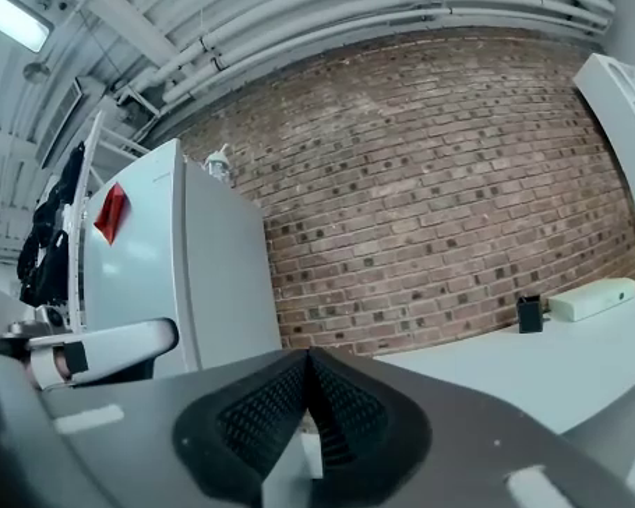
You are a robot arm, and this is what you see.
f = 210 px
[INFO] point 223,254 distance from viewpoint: 24 inches
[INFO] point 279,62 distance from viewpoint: 44 inches
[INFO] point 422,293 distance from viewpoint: 33 inches
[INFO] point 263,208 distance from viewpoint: 41 inches
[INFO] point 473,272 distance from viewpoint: 31 inches
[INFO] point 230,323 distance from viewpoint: 22 inches
